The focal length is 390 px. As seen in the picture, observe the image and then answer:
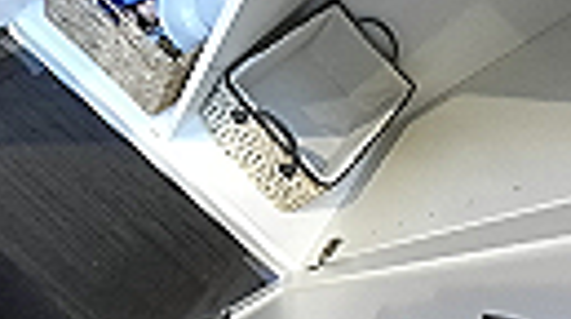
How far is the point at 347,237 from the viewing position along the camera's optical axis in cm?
73.7

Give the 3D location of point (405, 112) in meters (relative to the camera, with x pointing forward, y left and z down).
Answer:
(0.902, -0.281, -0.109)

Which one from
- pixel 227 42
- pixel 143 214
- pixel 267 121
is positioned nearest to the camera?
pixel 227 42

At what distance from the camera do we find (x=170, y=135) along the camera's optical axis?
74.1 centimetres

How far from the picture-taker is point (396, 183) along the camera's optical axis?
73.9 centimetres

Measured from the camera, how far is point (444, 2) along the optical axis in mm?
726

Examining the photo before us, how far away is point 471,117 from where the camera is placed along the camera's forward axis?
69.6 centimetres

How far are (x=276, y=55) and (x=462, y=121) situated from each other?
38.1cm

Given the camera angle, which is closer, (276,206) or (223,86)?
(223,86)

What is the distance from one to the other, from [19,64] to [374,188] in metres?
0.779

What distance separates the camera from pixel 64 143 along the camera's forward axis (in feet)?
2.557

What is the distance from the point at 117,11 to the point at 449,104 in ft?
2.168

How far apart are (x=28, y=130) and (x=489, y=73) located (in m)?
0.925

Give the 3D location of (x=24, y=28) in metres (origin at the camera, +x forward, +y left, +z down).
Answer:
(0.755, 0.519, -0.260)

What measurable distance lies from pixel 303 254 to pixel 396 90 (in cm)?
40.5

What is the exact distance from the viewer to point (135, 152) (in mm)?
832

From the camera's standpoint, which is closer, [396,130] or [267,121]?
[267,121]

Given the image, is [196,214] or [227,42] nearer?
[227,42]

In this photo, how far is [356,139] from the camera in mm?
807

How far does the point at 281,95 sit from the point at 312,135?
111 millimetres

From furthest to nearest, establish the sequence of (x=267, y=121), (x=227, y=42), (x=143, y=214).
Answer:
1. (x=143, y=214)
2. (x=267, y=121)
3. (x=227, y=42)

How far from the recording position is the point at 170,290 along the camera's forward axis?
78.0cm

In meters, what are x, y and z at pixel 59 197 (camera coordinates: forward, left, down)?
(0.747, 0.435, 0.072)
